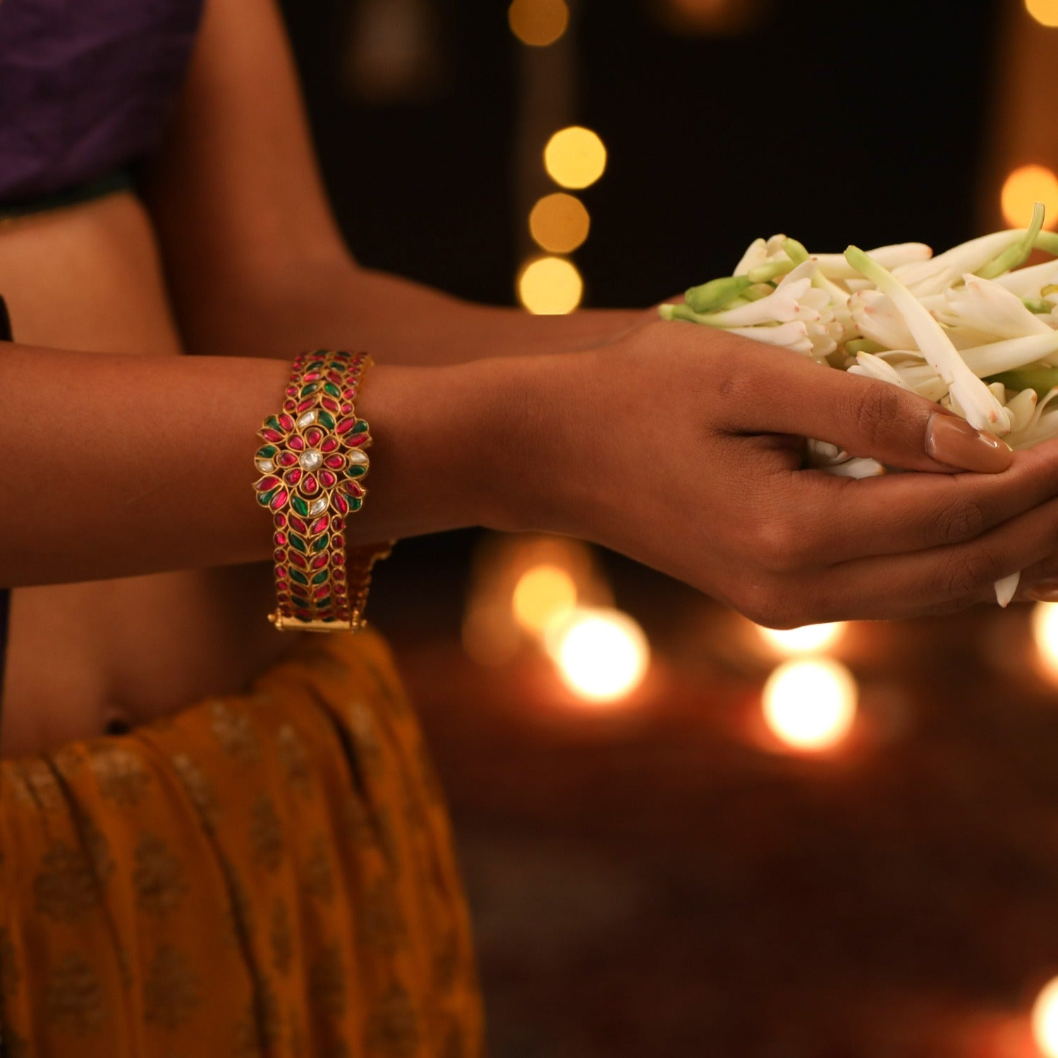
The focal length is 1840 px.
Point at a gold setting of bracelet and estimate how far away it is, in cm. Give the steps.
Pixel: (317, 494)
Edge pixels: (317, 350), (317, 630)
Size in the image = 630 - 350 = 280 px
True size ≈ 6.3 cm
Depth = focal length × true size / size in the image = 1840 × 6.3 / 280 = 41.4 cm
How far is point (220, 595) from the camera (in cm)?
51.6
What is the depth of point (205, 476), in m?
0.414
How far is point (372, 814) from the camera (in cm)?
51.7
